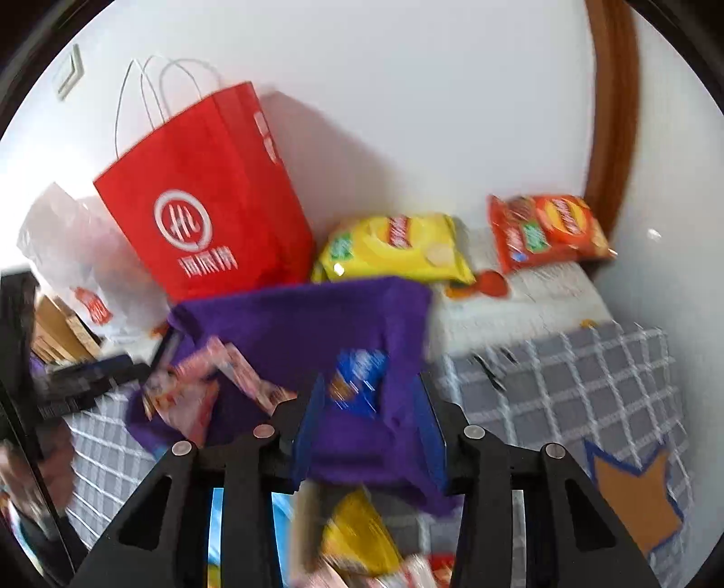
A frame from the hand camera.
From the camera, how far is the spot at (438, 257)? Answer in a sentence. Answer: The camera is 0.318m from the spot at (438, 257).
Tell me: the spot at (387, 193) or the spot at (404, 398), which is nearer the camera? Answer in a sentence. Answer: The spot at (404, 398) sits closer.
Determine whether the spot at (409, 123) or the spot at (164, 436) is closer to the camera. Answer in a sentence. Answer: The spot at (164, 436) is nearer.
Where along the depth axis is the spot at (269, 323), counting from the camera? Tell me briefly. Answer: Around 0.330m.
